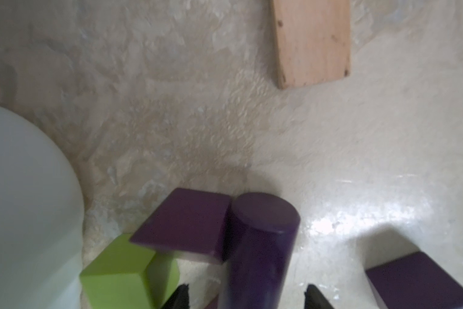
### If a level laser beam moves upward across the image from its bottom, which of the lime-green wooden cube at (117, 292) or the bare wooden plank at (311, 41) does it cross first?
The lime-green wooden cube

### If some code reports x(the chunky purple block at (423, 301)) > x(the bare wooden plank at (311, 41)) for this photo, which way across the image, right or left, does its x-axis run?
Right

### If the photo were a map with north at the top, would the flat purple oblong bar at (183, 222) be south of the bare wooden plank at (311, 41)?
Yes

### Would a block dropped immediately to the image-right of the bare wooden plank at (311, 41) crowd the space between the bare wooden plank at (311, 41) and the flat purple oblong bar at (183, 222)?
No

### Once the picture is given a quarter turn to the left, is the chunky purple block at (423, 301) positioned higher or lower than the flat purple oblong bar at (183, 222)?
Higher

